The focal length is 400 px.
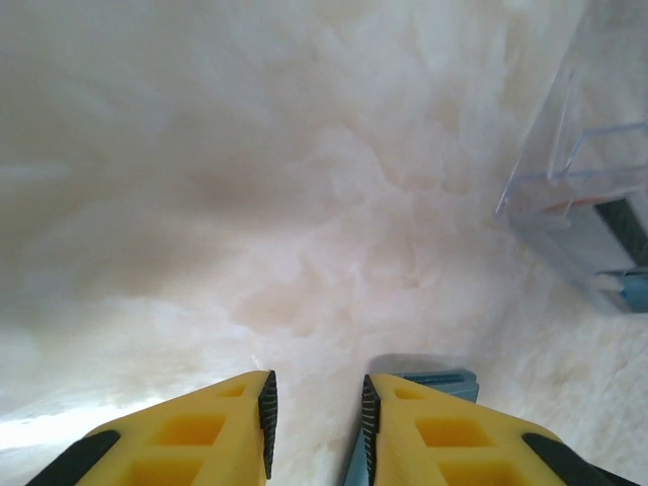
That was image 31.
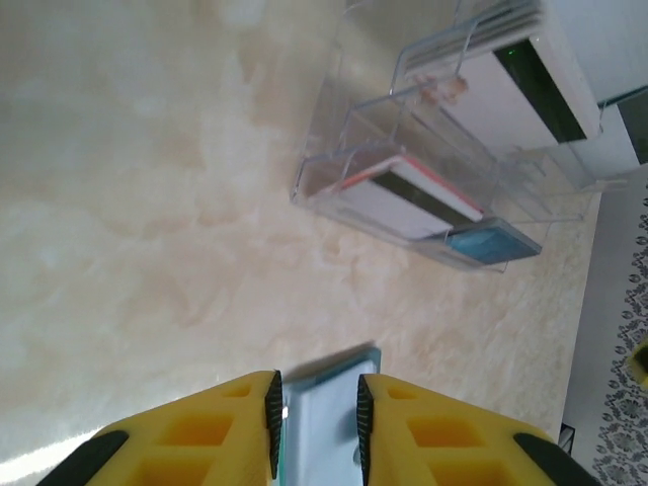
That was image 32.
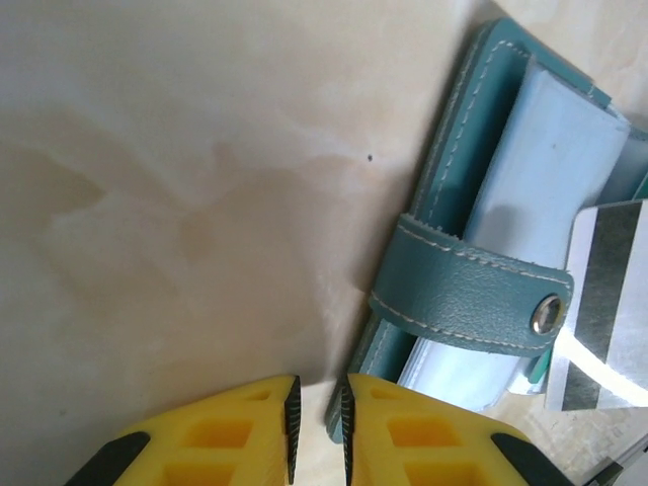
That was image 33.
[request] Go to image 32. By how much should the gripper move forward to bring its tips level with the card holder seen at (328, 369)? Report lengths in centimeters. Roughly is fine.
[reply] Approx. 11cm
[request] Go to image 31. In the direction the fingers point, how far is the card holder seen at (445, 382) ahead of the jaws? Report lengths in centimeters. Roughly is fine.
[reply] Approx. 8cm
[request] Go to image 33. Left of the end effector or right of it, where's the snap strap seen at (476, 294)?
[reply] Right
